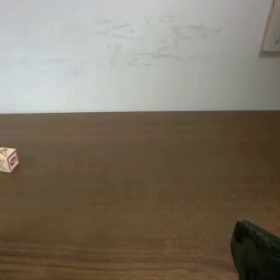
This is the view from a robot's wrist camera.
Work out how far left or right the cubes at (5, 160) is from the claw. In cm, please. 17 to the left
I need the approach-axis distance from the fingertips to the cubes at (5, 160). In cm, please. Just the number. 28
